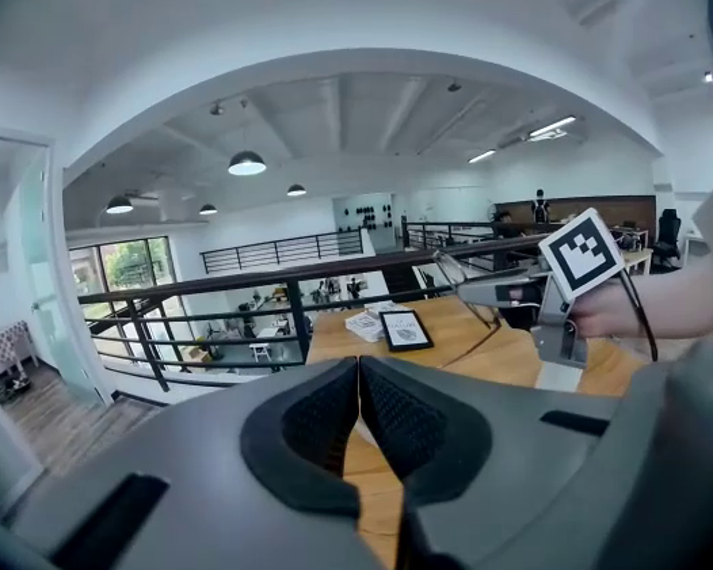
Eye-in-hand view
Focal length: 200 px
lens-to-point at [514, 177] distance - 17.7 ft.
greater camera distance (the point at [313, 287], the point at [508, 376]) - The point at [313, 287].
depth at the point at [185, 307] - 19.0 ft.
